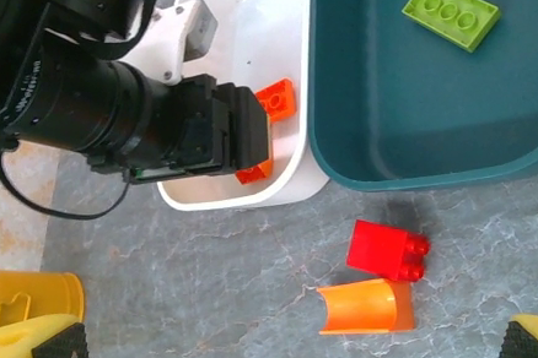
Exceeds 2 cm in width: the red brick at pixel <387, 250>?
Yes.
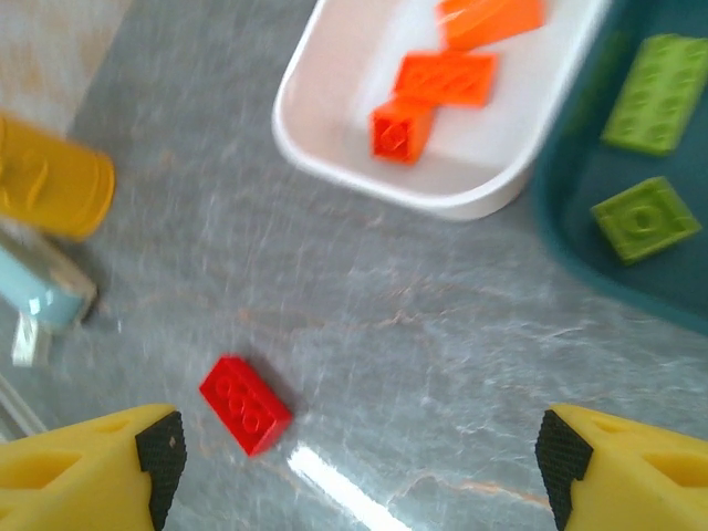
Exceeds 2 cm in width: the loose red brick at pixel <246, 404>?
Yes.
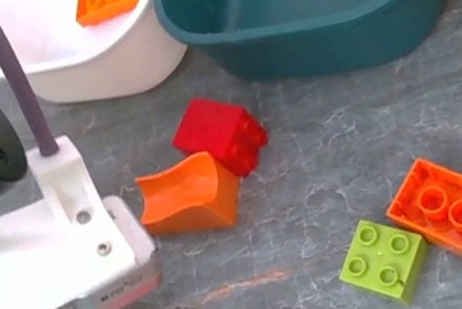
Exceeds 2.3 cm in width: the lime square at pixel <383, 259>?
Yes.
